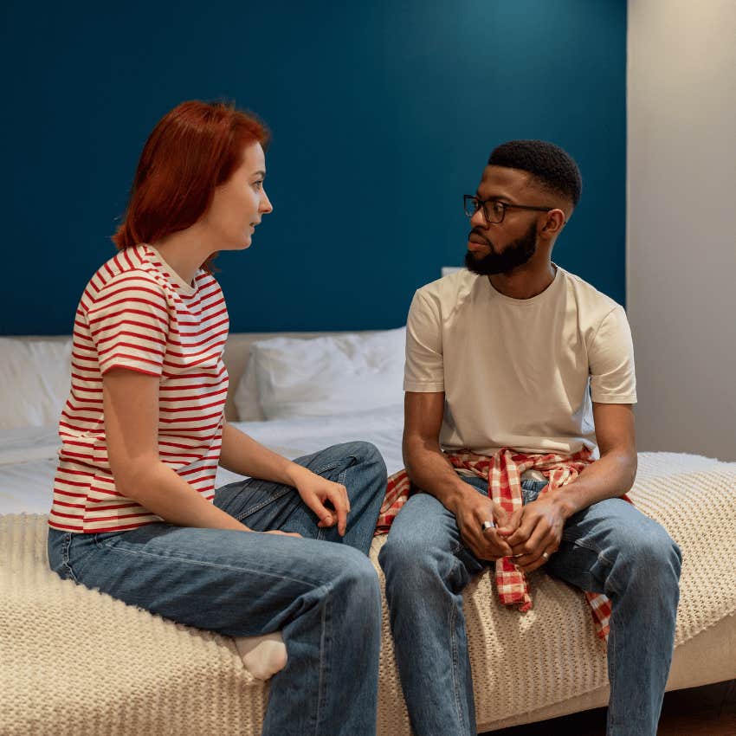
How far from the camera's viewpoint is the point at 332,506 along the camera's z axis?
1.59m

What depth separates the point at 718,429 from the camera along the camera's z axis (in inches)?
145

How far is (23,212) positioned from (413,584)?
91.5 inches

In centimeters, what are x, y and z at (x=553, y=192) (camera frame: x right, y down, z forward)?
(37, -35, 190)

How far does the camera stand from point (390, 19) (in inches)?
146

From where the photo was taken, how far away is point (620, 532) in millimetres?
1541

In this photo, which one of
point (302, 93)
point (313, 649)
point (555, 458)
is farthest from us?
point (302, 93)

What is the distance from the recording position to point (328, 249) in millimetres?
3693

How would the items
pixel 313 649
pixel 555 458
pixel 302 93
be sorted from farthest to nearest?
pixel 302 93 > pixel 555 458 > pixel 313 649

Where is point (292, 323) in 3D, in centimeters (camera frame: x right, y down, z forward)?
(-29, -17, 365)

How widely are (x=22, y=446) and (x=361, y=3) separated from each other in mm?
2171

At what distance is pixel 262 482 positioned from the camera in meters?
1.64

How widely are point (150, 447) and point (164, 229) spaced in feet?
1.11

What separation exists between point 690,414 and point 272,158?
1.95 m

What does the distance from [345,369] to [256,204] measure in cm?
176

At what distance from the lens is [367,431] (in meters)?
2.85

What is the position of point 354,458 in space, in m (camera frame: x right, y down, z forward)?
(-0.02, 0.16, 1.66)

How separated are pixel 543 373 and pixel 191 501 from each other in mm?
783

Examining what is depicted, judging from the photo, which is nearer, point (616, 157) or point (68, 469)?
point (68, 469)

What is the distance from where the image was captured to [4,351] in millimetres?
2918

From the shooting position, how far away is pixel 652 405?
13.2 ft

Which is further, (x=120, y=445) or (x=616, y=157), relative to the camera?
(x=616, y=157)

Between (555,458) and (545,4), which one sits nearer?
(555,458)
